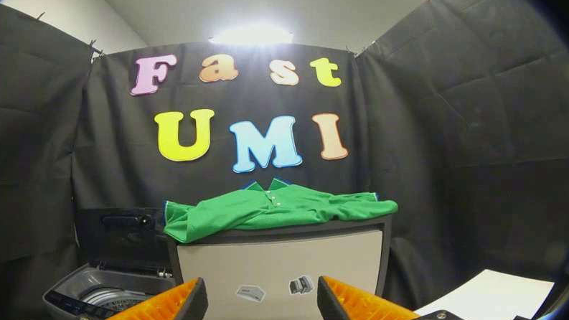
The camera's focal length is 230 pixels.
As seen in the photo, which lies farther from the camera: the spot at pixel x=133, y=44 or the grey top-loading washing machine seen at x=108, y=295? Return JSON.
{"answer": "spot at pixel x=133, y=44"}
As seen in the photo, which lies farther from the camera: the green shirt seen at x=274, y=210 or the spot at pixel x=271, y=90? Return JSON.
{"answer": "spot at pixel x=271, y=90"}
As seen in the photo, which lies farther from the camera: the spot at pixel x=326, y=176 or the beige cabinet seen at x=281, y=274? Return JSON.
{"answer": "spot at pixel x=326, y=176"}
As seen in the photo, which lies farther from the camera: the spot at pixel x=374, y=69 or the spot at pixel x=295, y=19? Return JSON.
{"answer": "spot at pixel x=295, y=19"}
